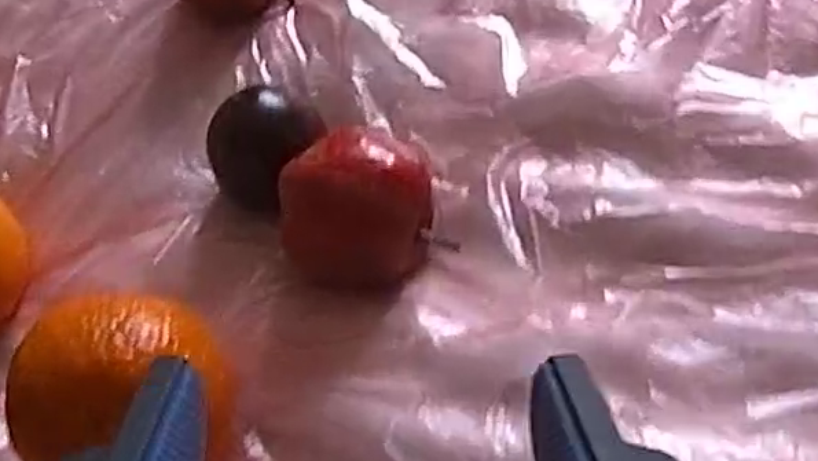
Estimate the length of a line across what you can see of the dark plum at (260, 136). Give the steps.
True size ≈ 2.8 cm
Endpoints: (225, 198), (284, 94)
Size in the image = √((284 − 225)² + (198 − 94)²) = 120 px
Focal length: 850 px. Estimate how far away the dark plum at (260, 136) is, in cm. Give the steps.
Distance = focal length × true size ÷ size in the image = 850 × 2.8 ÷ 120 = 19.8 cm
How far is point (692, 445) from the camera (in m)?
0.138
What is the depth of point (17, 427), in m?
0.150
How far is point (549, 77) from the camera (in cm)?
19.4
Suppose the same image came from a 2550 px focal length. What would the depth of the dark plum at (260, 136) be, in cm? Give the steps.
Distance = focal length × true size ÷ size in the image = 2550 × 2.8 ÷ 120 = 59.5 cm
